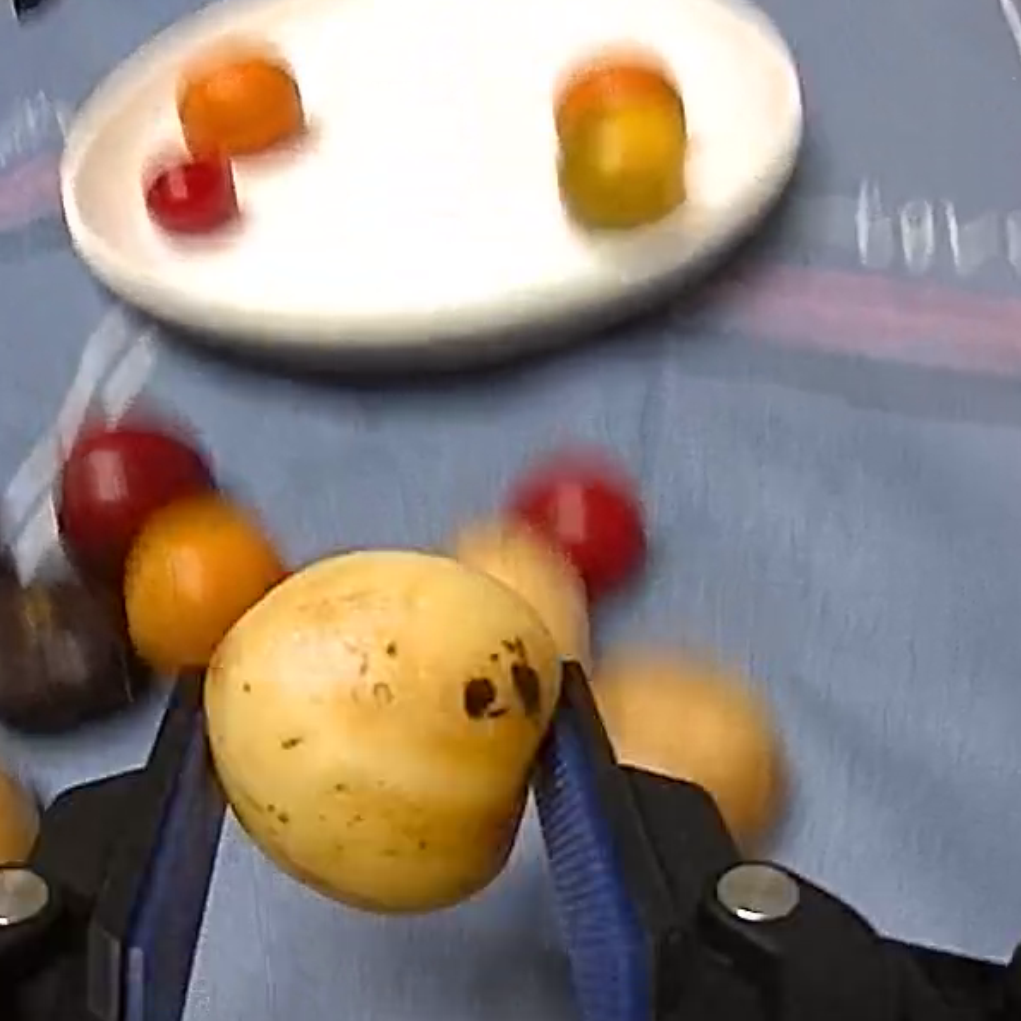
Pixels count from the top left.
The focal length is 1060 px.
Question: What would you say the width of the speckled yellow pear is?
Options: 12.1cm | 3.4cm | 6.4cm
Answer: 3.4cm

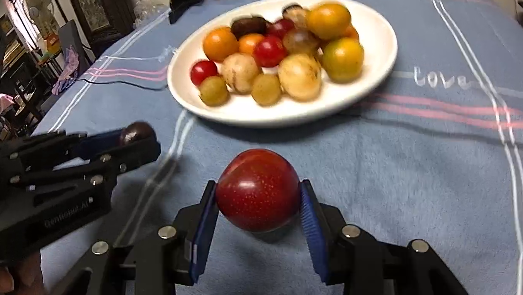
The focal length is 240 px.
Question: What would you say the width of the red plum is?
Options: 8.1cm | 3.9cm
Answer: 3.9cm

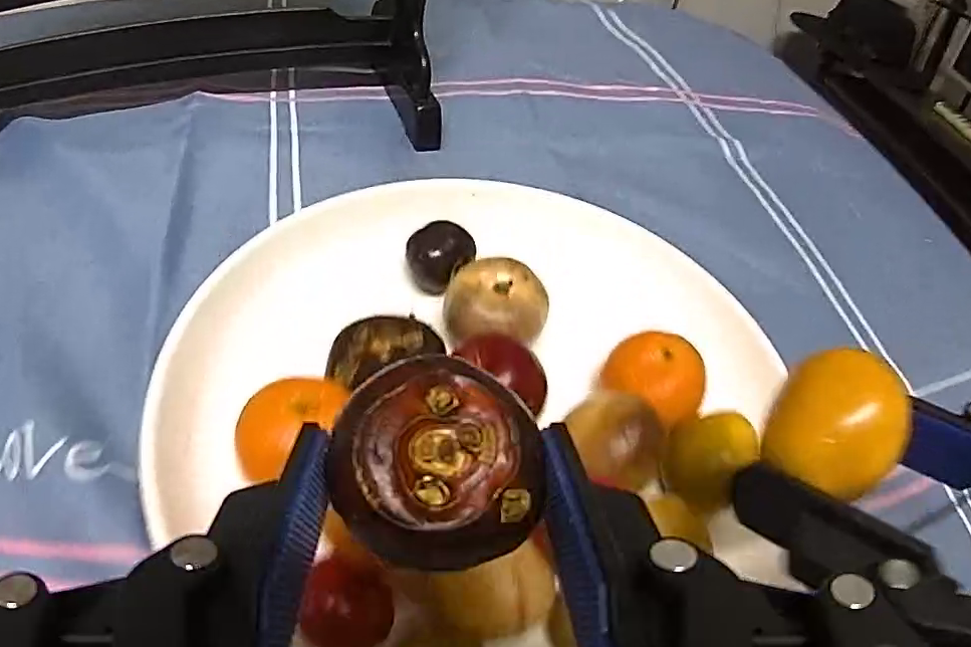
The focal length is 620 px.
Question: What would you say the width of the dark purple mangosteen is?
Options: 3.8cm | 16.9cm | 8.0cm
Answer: 3.8cm

